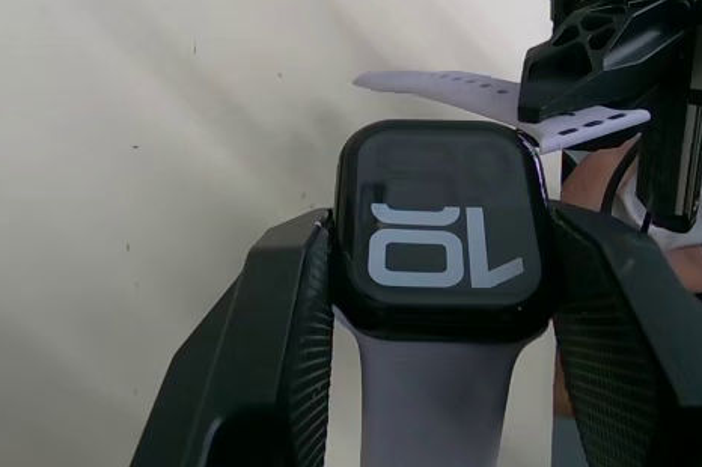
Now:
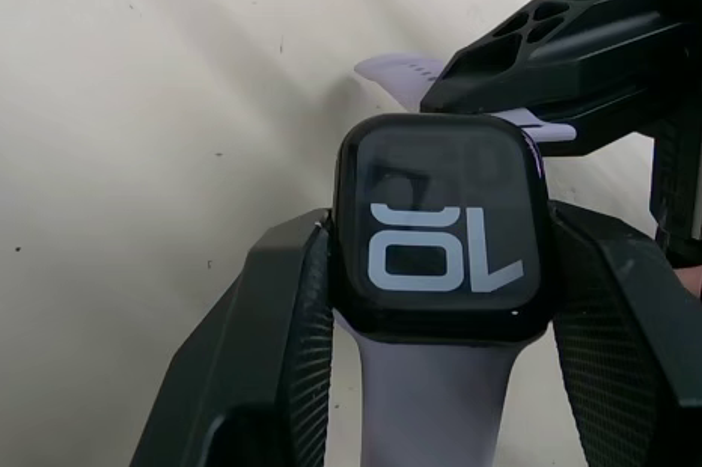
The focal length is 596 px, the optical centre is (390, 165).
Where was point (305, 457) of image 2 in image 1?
on the gripper
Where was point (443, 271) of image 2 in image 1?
moved
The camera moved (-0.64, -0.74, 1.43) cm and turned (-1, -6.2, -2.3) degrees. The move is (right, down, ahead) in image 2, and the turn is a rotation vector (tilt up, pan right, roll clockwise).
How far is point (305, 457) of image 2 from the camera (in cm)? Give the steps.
Same point in image 1: it moves with the camera, so can't triangulate
Depth by eye: about 6.6 cm
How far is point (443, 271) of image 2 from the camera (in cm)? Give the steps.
Same point in image 1: it moved, so can't triangulate
Depth by eye: about 8.7 cm
